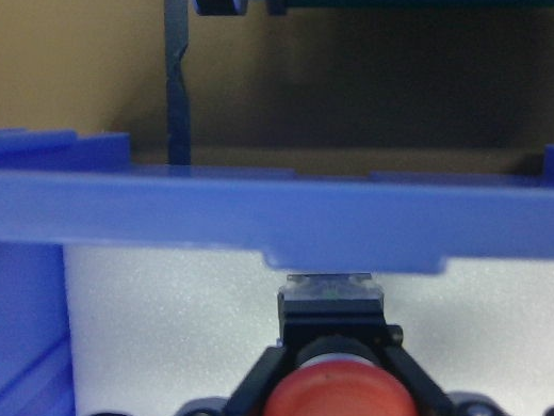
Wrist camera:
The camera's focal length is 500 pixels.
What's the front-to-back distance from point (343, 267) to point (32, 406), relative to the camera?
Answer: 107 millimeters
What's the front-to-back distance from point (255, 371) to point (119, 267), relative to the camera?
Answer: 72 millimeters
Give me the range from the camera to point (320, 43).
Answer: 206 millimeters
How far back from the lens is point (419, 128)?
Answer: 208 millimeters
How far is it from point (358, 137) over to point (255, 371)?
Answer: 115 millimeters
